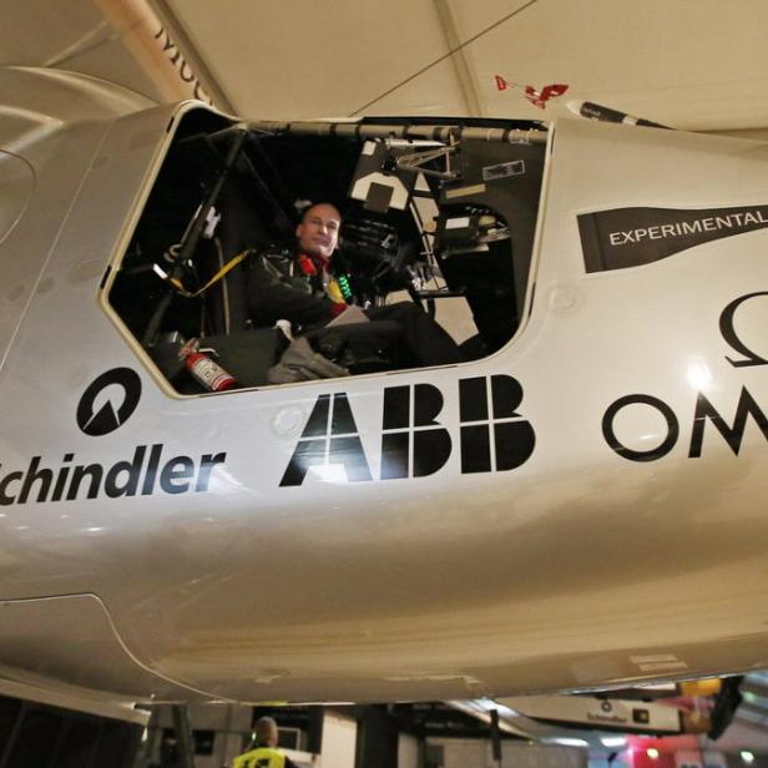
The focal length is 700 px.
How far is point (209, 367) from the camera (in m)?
1.619
